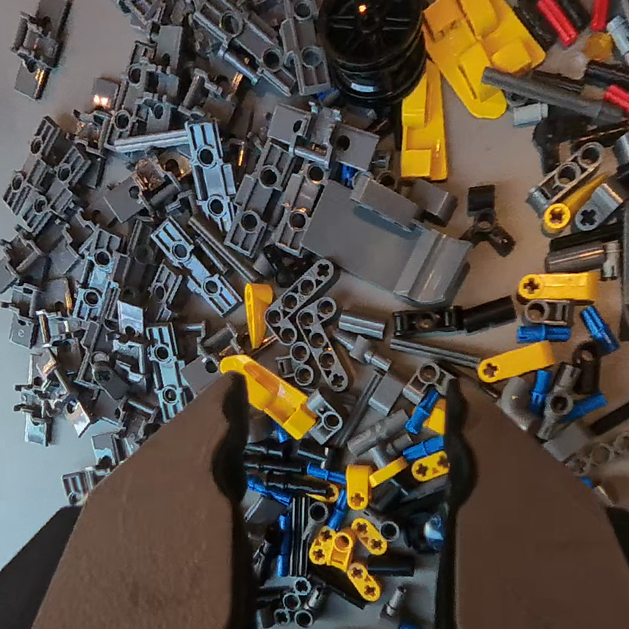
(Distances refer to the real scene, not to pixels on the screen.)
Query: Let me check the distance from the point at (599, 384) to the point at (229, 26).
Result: 169 millimeters
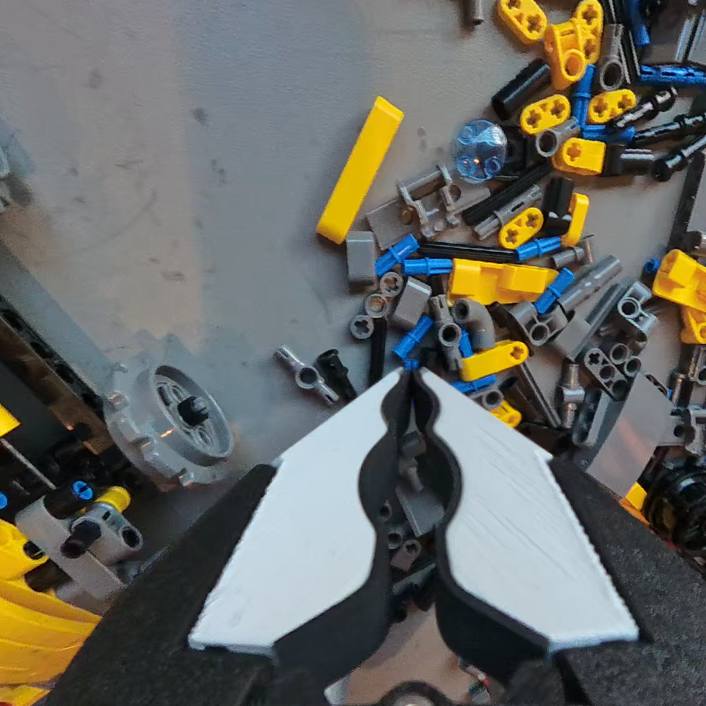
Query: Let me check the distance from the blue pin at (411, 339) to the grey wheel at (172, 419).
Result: 73 millimeters
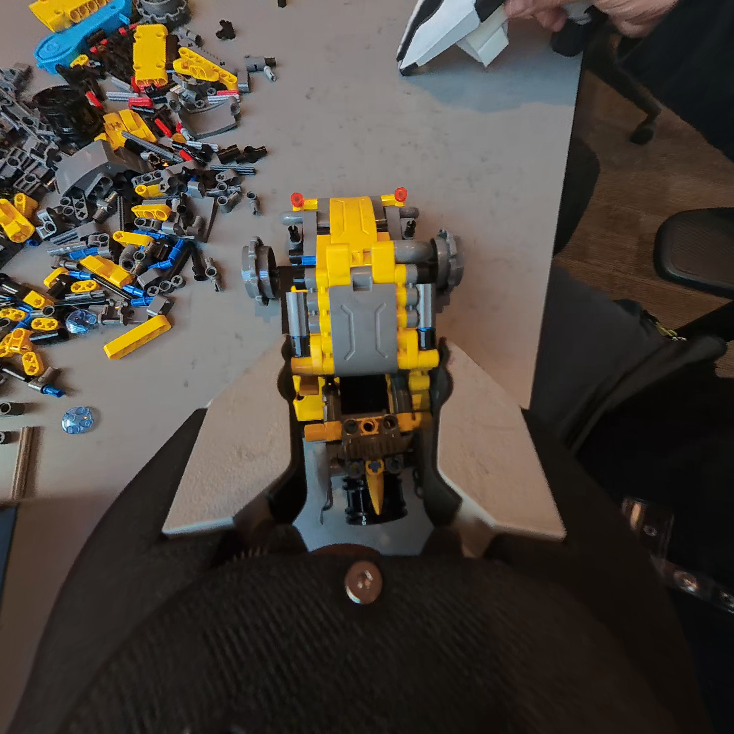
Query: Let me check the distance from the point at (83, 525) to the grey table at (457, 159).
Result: 342 millimeters
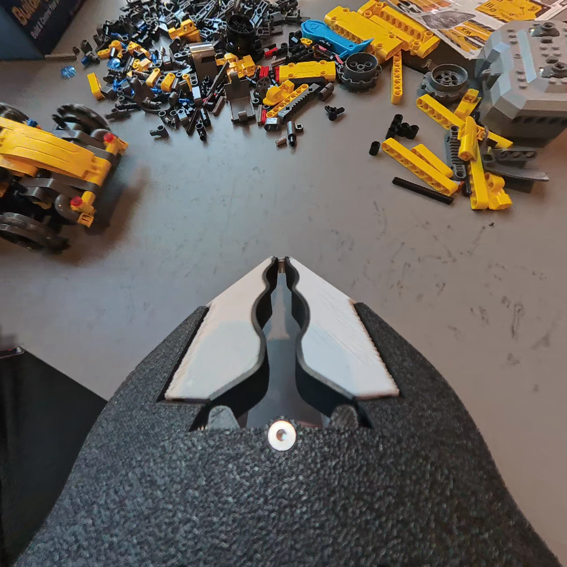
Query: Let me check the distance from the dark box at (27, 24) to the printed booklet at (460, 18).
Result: 484 millimeters
